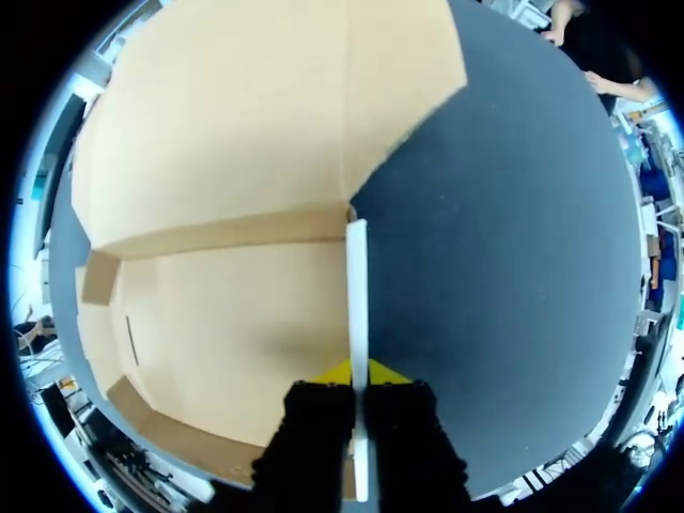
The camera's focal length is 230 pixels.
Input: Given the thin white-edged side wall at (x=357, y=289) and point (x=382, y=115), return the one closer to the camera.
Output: Should be the thin white-edged side wall at (x=357, y=289).
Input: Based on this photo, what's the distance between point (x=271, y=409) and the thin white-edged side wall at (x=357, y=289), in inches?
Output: ~3.9 inches
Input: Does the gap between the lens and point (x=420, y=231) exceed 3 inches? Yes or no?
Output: Yes
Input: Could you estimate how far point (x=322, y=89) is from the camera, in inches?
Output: It's roughly 3.9 inches from the lens.
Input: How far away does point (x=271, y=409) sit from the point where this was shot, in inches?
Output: Maybe 4.3 inches.
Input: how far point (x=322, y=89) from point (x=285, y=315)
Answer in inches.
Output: About 5.3 inches.
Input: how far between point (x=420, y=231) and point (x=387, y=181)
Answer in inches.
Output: I get 1.2 inches.
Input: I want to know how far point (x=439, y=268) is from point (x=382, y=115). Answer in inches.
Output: 3.6 inches or so.
